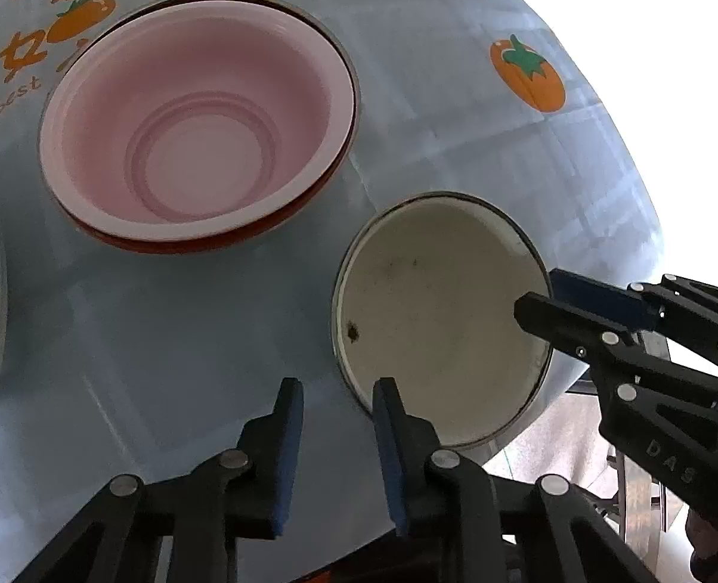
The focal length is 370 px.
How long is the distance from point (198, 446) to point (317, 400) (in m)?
0.063

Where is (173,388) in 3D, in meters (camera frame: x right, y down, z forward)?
(-0.086, 0.046, 0.151)

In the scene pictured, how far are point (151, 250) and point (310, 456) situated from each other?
0.122 m

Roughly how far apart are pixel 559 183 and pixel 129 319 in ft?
0.951

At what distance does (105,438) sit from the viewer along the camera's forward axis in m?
0.137

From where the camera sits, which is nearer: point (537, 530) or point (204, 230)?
point (537, 530)

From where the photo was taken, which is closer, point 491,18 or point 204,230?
point 204,230

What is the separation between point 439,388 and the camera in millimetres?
181

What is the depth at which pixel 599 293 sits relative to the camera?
0.471 feet

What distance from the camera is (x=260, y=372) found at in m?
0.164

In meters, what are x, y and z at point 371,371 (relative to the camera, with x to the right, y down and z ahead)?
(0.006, 0.039, 0.179)

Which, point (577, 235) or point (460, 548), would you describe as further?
point (577, 235)

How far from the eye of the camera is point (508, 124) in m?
0.230

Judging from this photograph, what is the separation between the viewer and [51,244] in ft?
0.453

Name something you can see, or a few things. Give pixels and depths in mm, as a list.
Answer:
- pink bowl [196,120]: 147 mm
- cream enamel bowl [435,313]: 192 mm

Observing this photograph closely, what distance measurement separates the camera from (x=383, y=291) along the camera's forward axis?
7.32 inches

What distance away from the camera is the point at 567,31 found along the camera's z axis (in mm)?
309

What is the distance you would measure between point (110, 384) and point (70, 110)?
0.410ft
